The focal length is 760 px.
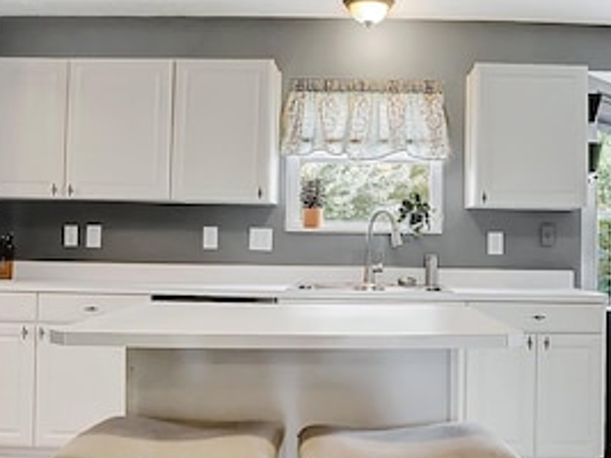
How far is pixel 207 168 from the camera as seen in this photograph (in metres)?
4.12

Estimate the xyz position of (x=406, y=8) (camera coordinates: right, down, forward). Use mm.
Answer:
(555, -1205, 4124)

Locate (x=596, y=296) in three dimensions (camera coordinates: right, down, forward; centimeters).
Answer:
(146, 34, 371)

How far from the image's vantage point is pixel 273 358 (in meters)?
2.00

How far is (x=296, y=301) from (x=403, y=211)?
974 millimetres

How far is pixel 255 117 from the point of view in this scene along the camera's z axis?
4.10 meters

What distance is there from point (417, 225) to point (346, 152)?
572 mm

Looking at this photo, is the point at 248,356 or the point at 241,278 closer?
the point at 248,356

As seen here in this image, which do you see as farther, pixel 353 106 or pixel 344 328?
pixel 353 106

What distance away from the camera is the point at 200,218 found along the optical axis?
14.6 feet

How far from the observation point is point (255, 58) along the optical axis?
4.34 metres

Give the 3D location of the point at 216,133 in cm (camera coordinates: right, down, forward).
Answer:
(-46, -51, 410)

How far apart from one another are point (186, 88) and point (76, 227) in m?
1.09

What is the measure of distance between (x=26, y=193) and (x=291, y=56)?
163cm

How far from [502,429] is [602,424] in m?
0.51

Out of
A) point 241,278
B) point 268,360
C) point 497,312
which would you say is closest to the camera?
point 268,360

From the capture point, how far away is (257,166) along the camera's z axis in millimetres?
4094

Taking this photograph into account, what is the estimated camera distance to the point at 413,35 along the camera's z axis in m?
4.35

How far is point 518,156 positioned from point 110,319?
2.72m

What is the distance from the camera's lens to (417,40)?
4.35 metres

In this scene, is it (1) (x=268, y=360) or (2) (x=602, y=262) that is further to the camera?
(2) (x=602, y=262)

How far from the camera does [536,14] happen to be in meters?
4.15

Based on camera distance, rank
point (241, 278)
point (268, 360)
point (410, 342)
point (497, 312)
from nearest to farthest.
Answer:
point (410, 342), point (268, 360), point (497, 312), point (241, 278)
